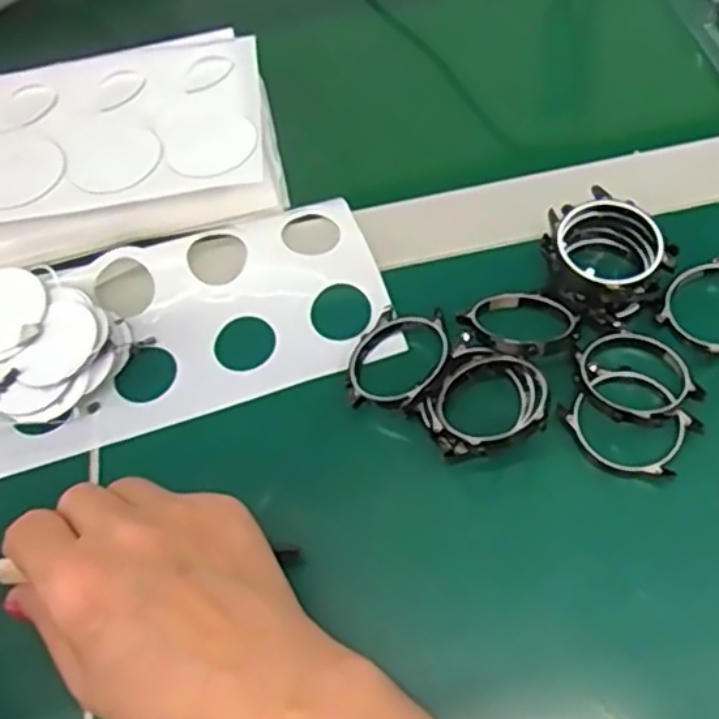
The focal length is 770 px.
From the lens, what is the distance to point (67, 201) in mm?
366

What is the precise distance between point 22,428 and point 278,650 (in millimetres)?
164

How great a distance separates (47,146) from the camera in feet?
1.26

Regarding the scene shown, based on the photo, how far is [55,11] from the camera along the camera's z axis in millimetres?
522

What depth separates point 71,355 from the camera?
0.35m

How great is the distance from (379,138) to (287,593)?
449 millimetres

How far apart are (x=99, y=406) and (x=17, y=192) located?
11.2 centimetres

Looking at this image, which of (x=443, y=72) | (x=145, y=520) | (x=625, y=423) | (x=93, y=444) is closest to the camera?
(x=145, y=520)

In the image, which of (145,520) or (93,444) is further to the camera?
(93,444)

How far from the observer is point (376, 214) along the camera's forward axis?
38.7 centimetres

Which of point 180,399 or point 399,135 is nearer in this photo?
point 180,399

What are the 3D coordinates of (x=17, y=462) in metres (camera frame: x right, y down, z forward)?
(-0.145, 0.043, 0.344)

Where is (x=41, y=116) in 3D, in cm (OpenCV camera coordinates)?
(-16.2, -12.4, 40.0)

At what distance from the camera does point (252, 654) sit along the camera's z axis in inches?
9.81

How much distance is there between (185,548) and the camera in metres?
0.26

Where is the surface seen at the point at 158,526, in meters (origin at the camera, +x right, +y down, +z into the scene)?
(-0.066, 0.055, 0.266)

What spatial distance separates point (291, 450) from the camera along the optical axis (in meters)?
0.33

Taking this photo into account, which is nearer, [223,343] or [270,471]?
[270,471]

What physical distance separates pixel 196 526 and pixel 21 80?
27.5cm

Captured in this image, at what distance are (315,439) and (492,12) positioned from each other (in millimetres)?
411

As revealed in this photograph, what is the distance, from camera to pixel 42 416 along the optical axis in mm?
346

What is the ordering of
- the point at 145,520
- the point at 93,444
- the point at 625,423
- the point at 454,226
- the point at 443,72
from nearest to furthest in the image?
the point at 145,520
the point at 625,423
the point at 93,444
the point at 454,226
the point at 443,72

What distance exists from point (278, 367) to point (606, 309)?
0.15 m
